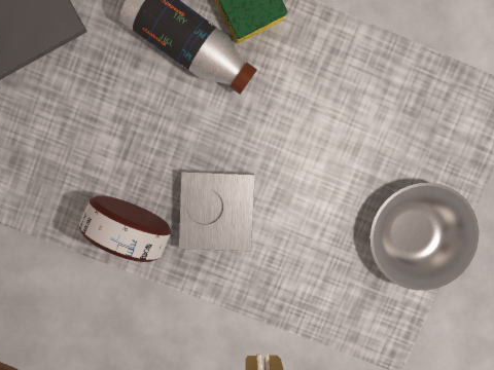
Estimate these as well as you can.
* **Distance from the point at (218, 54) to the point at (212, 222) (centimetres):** 16.9
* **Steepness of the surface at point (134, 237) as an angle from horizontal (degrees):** 19
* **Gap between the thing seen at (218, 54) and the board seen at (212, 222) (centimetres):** 8.0
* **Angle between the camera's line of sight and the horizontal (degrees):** 82
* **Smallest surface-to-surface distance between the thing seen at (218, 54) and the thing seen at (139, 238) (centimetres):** 14.7
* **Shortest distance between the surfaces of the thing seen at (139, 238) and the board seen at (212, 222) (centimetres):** 1.2
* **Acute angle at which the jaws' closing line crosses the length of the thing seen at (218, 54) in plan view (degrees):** 37
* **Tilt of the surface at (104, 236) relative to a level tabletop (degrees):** 15
